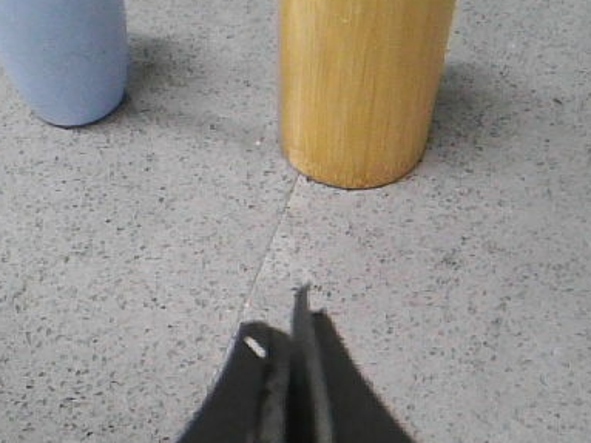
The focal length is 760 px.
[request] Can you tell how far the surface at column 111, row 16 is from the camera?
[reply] 37.4 cm
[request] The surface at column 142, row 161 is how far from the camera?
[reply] 40.2 cm
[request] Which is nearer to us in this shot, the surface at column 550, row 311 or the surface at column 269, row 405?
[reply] the surface at column 269, row 405
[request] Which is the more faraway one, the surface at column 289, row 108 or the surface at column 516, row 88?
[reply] the surface at column 516, row 88
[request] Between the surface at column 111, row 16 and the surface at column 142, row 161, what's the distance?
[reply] 7.7 cm
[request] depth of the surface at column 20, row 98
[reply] 43.4 cm
